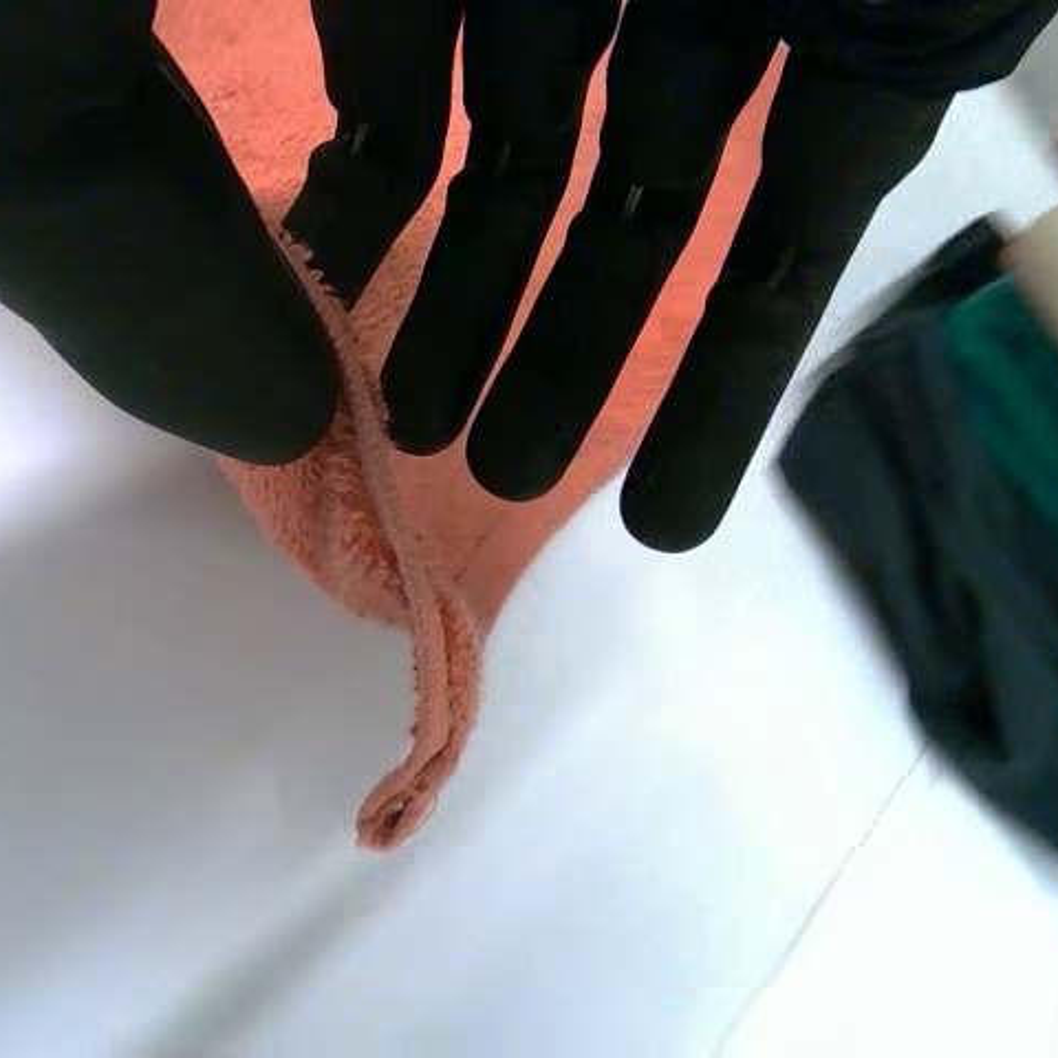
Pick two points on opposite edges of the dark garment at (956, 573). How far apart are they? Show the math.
Real span ≈ 18.6 cm
Edge pixels: (879, 323), (1036, 833)
Span in pixels = √((1036 - 879)² + (833 - 323)²) = 534 px
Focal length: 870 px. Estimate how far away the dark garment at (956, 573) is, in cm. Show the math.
Distance from the camera = focal length · real span / span in pixels = 870 · 18.6 / 534 = 30.3 cm
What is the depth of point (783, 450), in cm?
32.5
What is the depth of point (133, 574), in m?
0.203
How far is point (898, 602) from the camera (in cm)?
29.8
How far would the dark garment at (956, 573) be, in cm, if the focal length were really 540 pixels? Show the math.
Distance from the camera = focal length · real span / span in pixels = 540 · 18.6 / 534 = 18.8 cm
